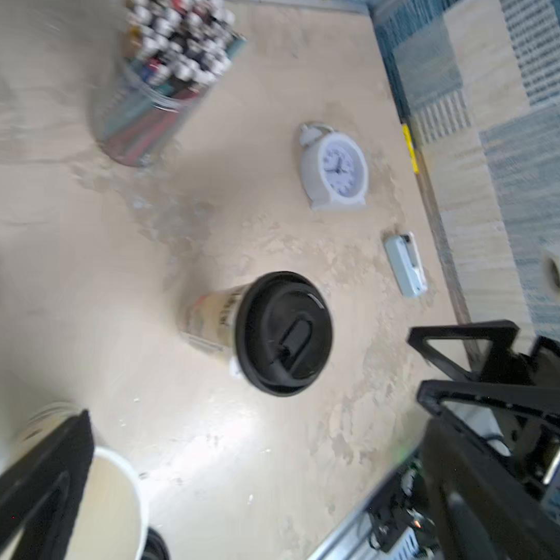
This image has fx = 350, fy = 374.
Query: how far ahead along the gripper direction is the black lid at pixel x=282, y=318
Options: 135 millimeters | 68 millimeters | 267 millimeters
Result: 135 millimeters
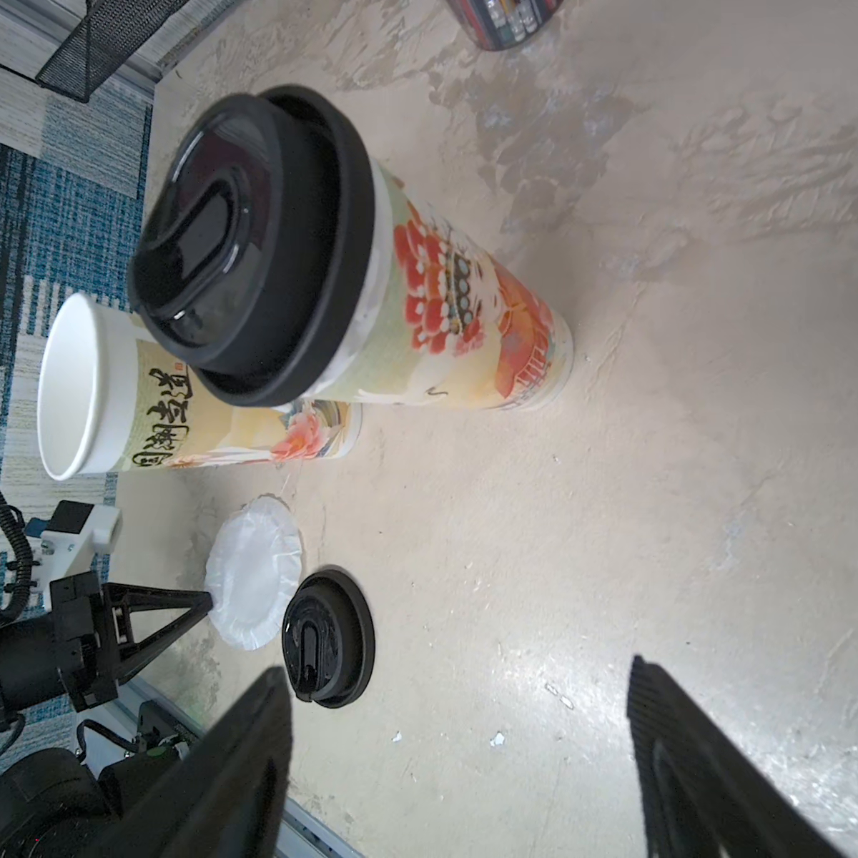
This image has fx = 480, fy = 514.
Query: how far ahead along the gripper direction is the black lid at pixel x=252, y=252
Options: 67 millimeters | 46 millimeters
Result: 67 millimeters
